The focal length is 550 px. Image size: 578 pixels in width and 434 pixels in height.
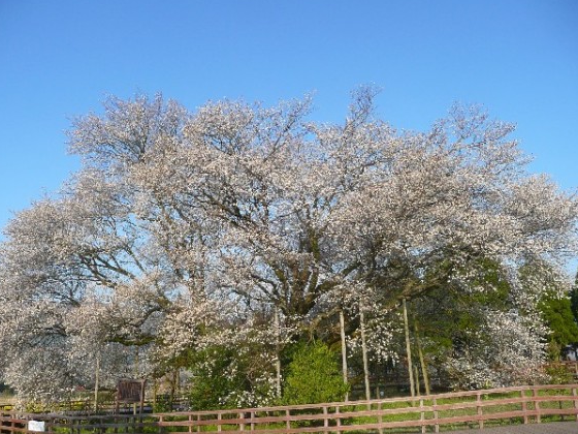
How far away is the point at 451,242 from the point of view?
17806mm

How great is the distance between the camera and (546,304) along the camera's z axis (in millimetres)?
40808

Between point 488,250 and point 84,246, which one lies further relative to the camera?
point 84,246

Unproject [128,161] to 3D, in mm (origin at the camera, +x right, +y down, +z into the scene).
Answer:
(-6843, -2355, 23344)

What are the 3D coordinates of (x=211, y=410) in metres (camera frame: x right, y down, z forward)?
(-2.51, 6.22, 17.59)

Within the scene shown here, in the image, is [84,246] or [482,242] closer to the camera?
[482,242]

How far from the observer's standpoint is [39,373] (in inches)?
836

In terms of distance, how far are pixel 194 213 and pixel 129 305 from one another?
4.01 meters

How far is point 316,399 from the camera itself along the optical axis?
16792 millimetres

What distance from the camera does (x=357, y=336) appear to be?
63.7 feet

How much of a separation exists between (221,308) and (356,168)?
22.0 ft

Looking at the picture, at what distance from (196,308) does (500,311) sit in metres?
10.8

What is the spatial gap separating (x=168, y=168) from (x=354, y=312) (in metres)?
8.35

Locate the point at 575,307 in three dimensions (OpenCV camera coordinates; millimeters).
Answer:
(23095, 7283, 44506)

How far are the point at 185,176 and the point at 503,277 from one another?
1187cm

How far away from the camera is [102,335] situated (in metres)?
19.2

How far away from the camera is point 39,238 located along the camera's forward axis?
69.5 ft

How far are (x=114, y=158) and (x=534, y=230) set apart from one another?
1700 centimetres

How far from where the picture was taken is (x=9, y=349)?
20.3 meters

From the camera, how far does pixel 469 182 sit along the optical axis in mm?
19142
